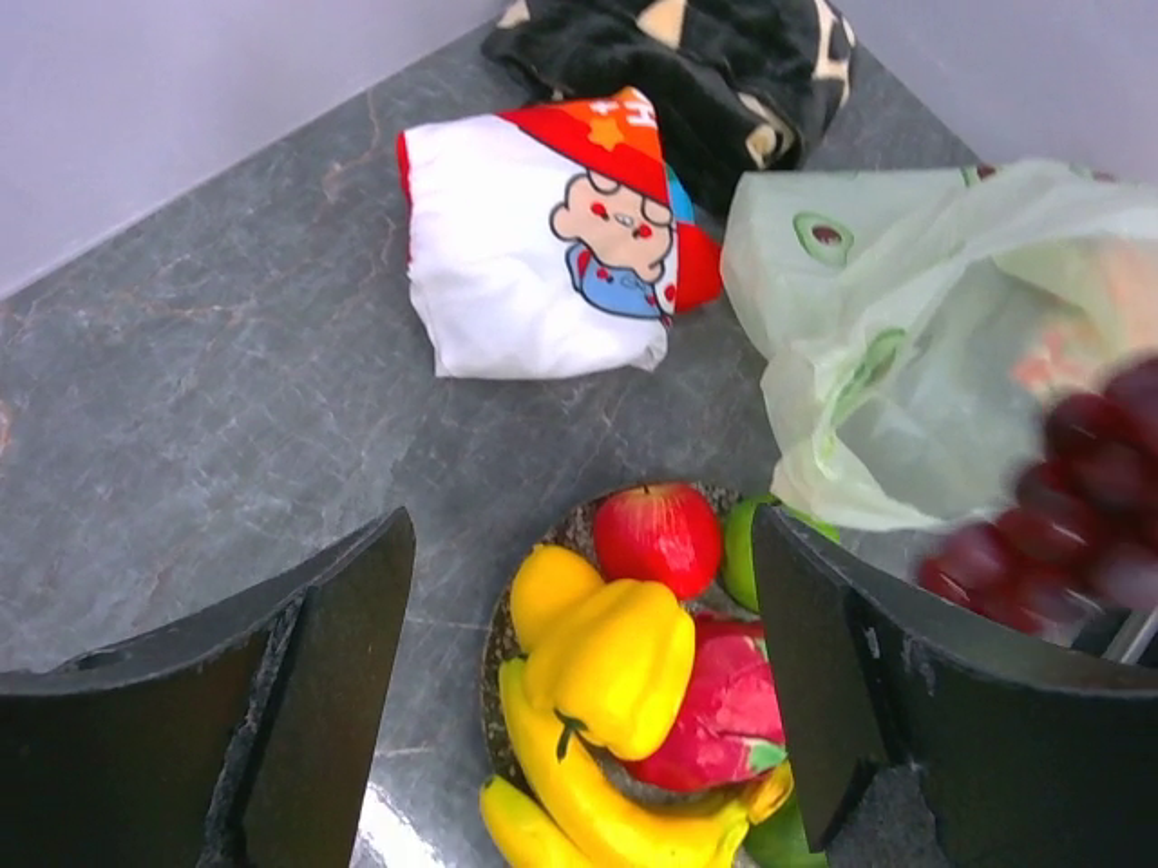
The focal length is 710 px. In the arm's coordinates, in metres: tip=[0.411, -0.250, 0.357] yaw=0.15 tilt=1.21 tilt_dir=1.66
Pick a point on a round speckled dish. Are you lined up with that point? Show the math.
Round speckled dish: pixel (572, 532)
Spot straight below the gripper: (512, 623)
Offset right in the image ~ 0.040 m
Offset up in the image ~ 0.061 m
Image right, in the arm's axes = (cos(yaw), sin(yaw)) = (cos(0.15), sin(0.15)) = (0.989, 0.149)
Image up, in the arm's axes = (-sin(yaw), cos(yaw)) = (-0.149, 0.989)
Move = offset right * image right + offset up * image up = 0.040 * (0.989, 0.149) + 0.061 * (-0.149, 0.989) = (0.030, 0.066) m
Goal = tip + move = (0.411, -0.250) + (0.030, 0.066) = (0.441, -0.184) m
Distance to move = sqrt(0.030**2 + 0.066**2) = 0.072 m
Lined up (within 0.02 m)? 0.072 >= 0.02, so no
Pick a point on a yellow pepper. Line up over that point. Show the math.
Yellow pepper: pixel (608, 668)
Spot straight below the gripper: (512, 623)
Offset right in the image ~ 0.043 m
Offset up in the image ~ -0.027 m
Image right, in the arm's axes = (cos(yaw), sin(yaw)) = (cos(0.15), sin(0.15)) = (0.989, 0.149)
Image up, in the arm's axes = (-sin(yaw), cos(yaw)) = (-0.149, 0.989)
Move = offset right * image right + offset up * image up = 0.043 * (0.989, 0.149) + (-0.027) * (-0.149, 0.989) = (0.047, -0.020) m
Goal = tip + move = (0.411, -0.250) + (0.047, -0.020) = (0.458, -0.270) m
Distance to move = sqrt(0.047**2 + (-0.020)**2) = 0.051 m
Already lined up (within 0.02 m)? 0.051 >= 0.02, so no
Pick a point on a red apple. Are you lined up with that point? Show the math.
Red apple: pixel (657, 532)
Spot straight below the gripper: (512, 623)
Offset right in the image ~ 0.083 m
Offset up in the image ~ 0.051 m
Image right, in the arm's axes = (cos(yaw), sin(yaw)) = (cos(0.15), sin(0.15)) = (0.989, 0.149)
Image up, in the arm's axes = (-sin(yaw), cos(yaw)) = (-0.149, 0.989)
Move = offset right * image right + offset up * image up = 0.083 * (0.989, 0.149) + 0.051 * (-0.149, 0.989) = (0.074, 0.063) m
Goal = tip + move = (0.411, -0.250) + (0.074, 0.063) = (0.485, -0.187) m
Distance to move = sqrt(0.074**2 + 0.063**2) = 0.097 m
Lined up (within 0.02 m)? 0.097 >= 0.02, so no
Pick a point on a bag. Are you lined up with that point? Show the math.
Bag: pixel (923, 308)
Spot straight below the gripper: (512, 623)
Offset right in the image ~ 0.192 m
Offset up in the image ~ 0.143 m
Image right, in the arm's axes = (cos(yaw), sin(yaw)) = (cos(0.15), sin(0.15)) = (0.989, 0.149)
Image up, in the arm's axes = (-sin(yaw), cos(yaw)) = (-0.149, 0.989)
Move = offset right * image right + offset up * image up = 0.192 * (0.989, 0.149) + 0.143 * (-0.149, 0.989) = (0.169, 0.170) m
Goal = tip + move = (0.411, -0.250) + (0.169, 0.170) = (0.580, -0.080) m
Distance to move = sqrt(0.169**2 + 0.170**2) = 0.240 m
Lined up (within 0.02 m)? 0.240 >= 0.02, so no
